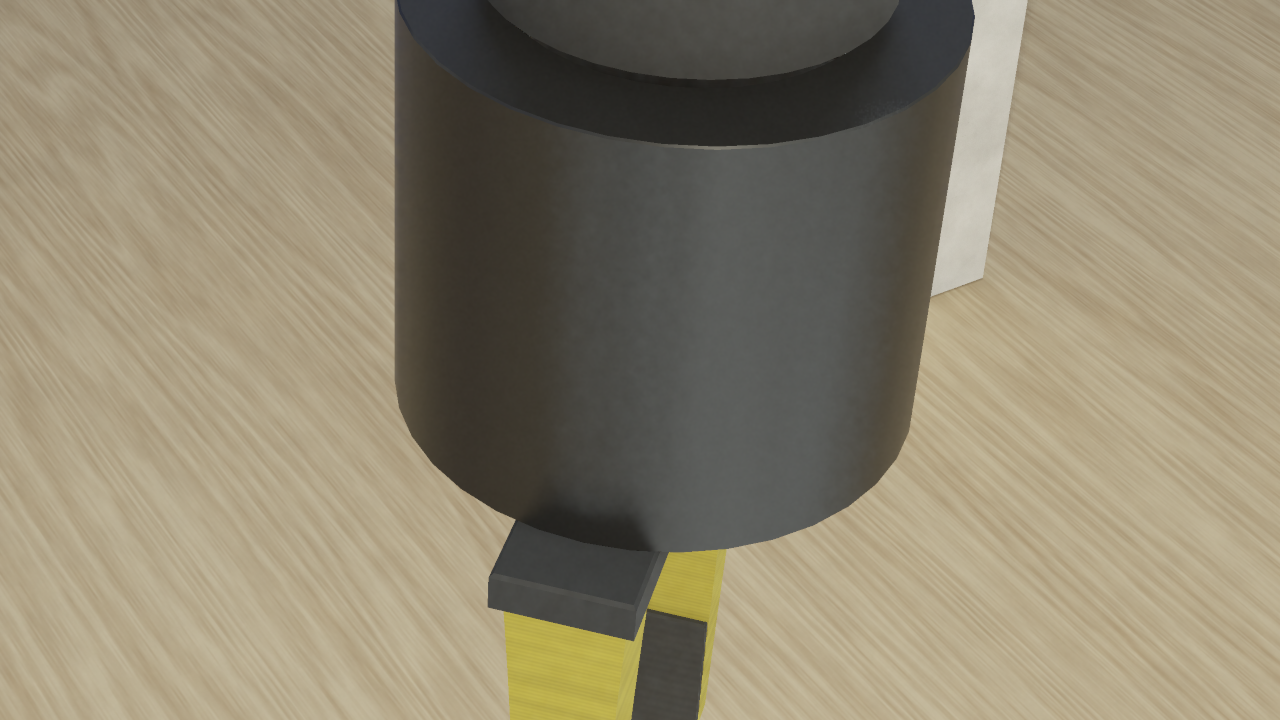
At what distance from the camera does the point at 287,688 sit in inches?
70.29

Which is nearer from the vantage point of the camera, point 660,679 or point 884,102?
point 884,102

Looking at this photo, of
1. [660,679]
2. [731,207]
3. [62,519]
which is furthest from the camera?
[62,519]

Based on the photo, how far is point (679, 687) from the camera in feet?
1.376

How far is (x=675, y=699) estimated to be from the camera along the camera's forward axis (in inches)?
16.58

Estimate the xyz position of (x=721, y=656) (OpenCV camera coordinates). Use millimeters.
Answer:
(58, 211, 1833)

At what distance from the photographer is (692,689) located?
0.419 metres

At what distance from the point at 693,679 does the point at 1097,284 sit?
1.852 m

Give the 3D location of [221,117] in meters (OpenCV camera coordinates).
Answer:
(-0.384, -0.223, 2.365)

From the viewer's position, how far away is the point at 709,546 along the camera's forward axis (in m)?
0.320

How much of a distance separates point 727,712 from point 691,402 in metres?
1.504

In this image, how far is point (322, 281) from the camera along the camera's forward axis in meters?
2.169

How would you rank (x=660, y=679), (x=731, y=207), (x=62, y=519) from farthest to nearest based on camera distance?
1. (x=62, y=519)
2. (x=660, y=679)
3. (x=731, y=207)

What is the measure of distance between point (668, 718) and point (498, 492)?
0.113m

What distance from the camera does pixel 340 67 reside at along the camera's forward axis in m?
2.446

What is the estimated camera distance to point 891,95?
0.962 ft

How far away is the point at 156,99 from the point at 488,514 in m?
0.659

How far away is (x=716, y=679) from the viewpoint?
1.814 metres

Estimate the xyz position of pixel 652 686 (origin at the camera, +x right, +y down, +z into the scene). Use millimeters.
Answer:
(2, 53, 421)

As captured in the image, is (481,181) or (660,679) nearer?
(481,181)

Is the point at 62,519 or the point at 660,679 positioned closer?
the point at 660,679

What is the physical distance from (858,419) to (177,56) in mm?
2198

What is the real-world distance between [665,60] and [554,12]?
14 millimetres
